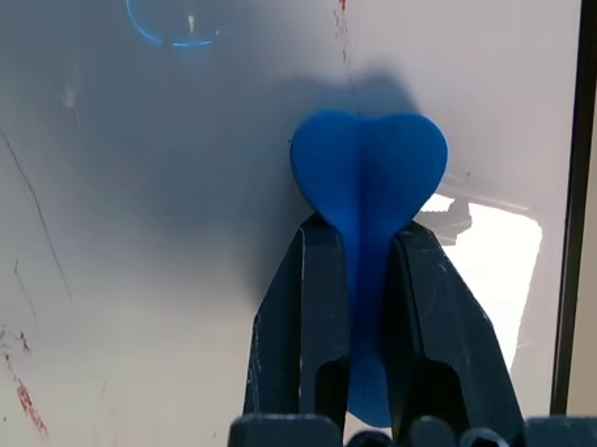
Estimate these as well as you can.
**Question:** For the blue eraser seen at 368,174 and point 512,422, which is farther from the camera? Tell me briefly.
**Answer:** Looks like the blue eraser seen at 368,174.

**Question:** For point 72,0 and point 308,76, which is farther from the camera? Tell me briefly.
**Answer:** Looks like point 308,76.

**Question:** What depth would a depth sensor at the camera report for point 275,55? (in inches) Tell me briefly.
**Answer:** Around 4.6 inches.

**Question:** Length of the straight line joining point 72,0 and the blue eraser seen at 368,174? (in inches) Tell me briefly.
**Answer:** I get 2.7 inches.

**Question:** Compute the depth of point 127,9 in camera coordinates. (in inches) Tell me briefly.
**Answer:** Somewhere near 4.0 inches.

**Question:** Point 127,9 and point 308,76: distance? (in inches) Tell me briefly.
**Answer:** roughly 1.7 inches

